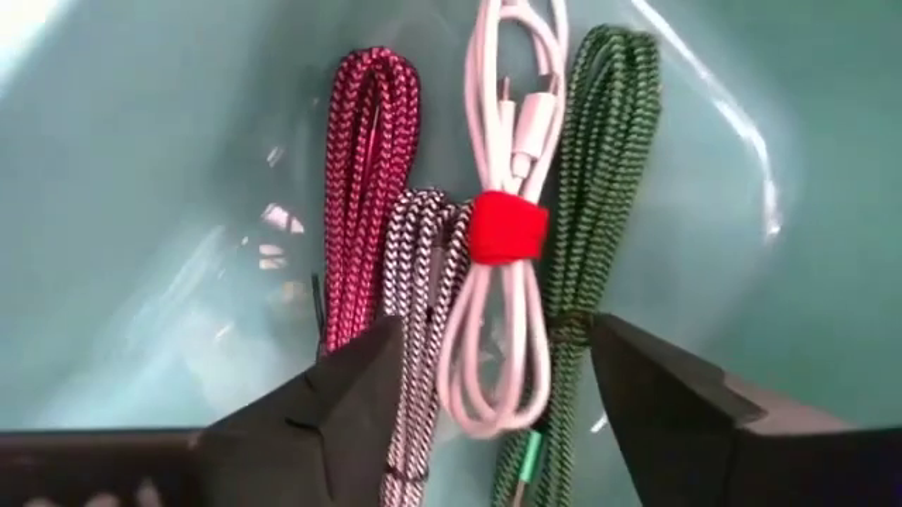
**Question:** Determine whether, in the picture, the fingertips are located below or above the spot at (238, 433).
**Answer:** The fingertips appear above the spot at (238, 433) in the picture.

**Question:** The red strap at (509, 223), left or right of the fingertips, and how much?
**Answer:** Estimate: 0.2cm right.

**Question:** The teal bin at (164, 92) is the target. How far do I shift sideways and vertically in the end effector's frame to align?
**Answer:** Go 9.0cm left and 5.3cm up.

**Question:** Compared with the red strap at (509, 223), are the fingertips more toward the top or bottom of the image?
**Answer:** The fingertips are nearer the bottom of the image than the red strap at (509, 223).

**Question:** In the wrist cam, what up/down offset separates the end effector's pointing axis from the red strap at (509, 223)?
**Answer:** Around 2.3cm up, I think.

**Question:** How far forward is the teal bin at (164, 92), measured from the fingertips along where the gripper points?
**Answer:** Approximately 3.2cm.

